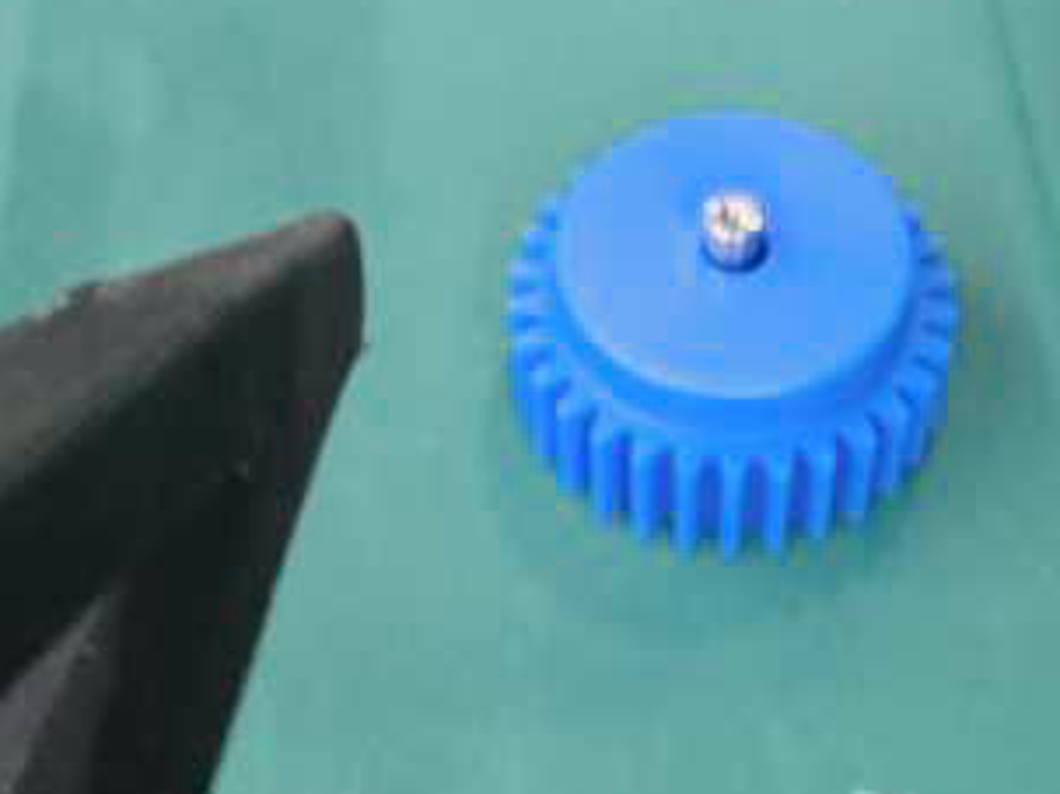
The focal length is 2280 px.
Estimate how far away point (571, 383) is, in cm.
44.1
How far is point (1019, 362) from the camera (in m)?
0.48
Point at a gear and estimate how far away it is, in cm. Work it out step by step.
Location: (732, 330)
Edge pixels: (512, 334), (956, 334)
Span in the image = 956 - 512 = 444 px
Actual span ≈ 8.8 cm
Distance from the camera = focal length · actual span / span in the image = 2280 · 8.8 / 444 = 45.2 cm
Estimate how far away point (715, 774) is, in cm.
41.8
